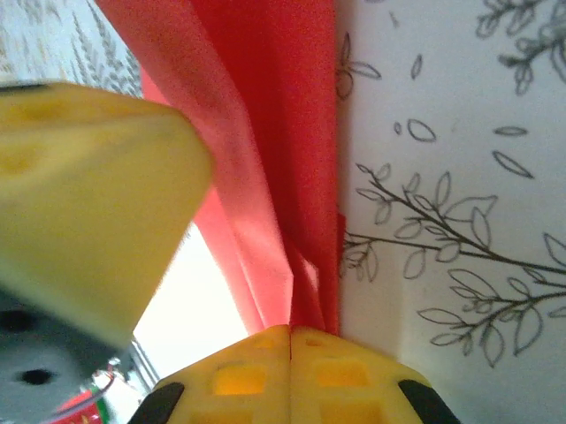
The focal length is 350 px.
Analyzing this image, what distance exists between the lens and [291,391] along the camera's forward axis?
0.060m

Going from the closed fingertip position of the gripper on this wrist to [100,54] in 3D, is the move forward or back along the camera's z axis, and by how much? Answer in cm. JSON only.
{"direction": "forward", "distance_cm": 7.1}

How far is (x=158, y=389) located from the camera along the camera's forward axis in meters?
0.062

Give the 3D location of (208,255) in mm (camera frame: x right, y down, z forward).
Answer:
(-29, 17, 131)

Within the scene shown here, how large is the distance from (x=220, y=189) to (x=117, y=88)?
0.335ft

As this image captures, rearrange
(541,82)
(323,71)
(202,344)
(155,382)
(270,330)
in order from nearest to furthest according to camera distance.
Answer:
(541,82) < (323,71) < (270,330) < (202,344) < (155,382)

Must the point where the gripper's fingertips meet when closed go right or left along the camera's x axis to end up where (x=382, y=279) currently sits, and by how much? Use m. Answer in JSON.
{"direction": "right", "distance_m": 0.018}

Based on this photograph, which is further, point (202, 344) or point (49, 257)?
point (202, 344)

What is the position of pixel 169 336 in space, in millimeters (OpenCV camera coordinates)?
(-69, 75, 205)

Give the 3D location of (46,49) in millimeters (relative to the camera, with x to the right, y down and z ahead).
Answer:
(-177, -121, 253)

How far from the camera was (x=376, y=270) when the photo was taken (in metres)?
0.070

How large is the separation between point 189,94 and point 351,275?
0.059 m

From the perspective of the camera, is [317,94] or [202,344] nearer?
[317,94]

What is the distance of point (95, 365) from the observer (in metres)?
0.064

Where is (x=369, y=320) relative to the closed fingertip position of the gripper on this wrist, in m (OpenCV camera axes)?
(0.017, -0.012, -0.018)

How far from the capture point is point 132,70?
140 millimetres

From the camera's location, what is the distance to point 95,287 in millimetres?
54

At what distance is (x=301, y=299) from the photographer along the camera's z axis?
0.282ft

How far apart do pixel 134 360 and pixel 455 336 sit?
0.329 m

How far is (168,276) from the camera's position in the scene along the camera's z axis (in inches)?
6.86

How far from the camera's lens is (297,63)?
0.067m

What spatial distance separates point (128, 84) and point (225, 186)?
0.089 meters

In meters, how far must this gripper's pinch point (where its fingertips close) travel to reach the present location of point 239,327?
0.039

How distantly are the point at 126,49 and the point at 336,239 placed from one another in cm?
12.3

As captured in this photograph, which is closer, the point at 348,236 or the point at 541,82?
the point at 541,82

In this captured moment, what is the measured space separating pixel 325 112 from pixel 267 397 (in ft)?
0.174

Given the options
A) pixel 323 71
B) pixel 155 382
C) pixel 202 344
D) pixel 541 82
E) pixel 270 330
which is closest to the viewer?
pixel 541 82
